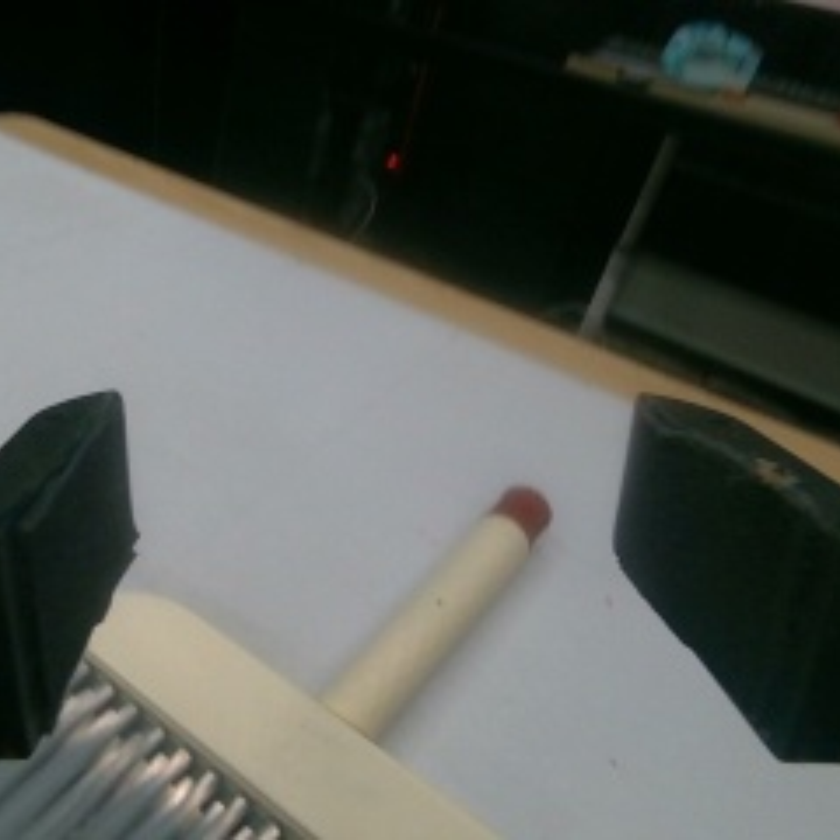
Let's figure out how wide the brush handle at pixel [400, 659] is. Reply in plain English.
0.021 meters or so.
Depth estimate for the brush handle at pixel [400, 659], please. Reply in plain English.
0.249 meters, roughly.
